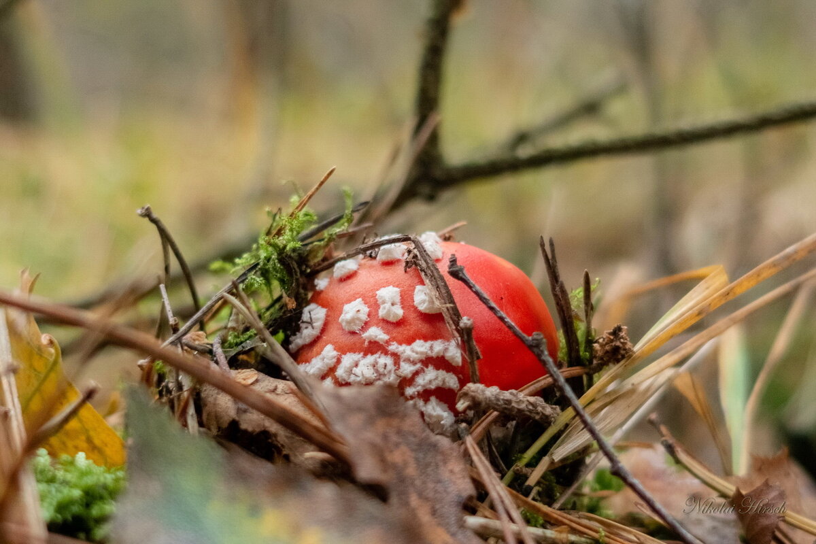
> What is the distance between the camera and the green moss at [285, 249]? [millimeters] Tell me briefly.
The range from the camera to the green moss at [285, 249] is 160 mm.
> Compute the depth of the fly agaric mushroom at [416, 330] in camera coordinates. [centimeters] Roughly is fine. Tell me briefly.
From the viewpoint of this photo, the fly agaric mushroom at [416, 330] is 15 cm away.
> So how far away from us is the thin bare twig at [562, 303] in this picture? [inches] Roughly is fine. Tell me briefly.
Measured from the camera, the thin bare twig at [562, 303] is 6 in away.
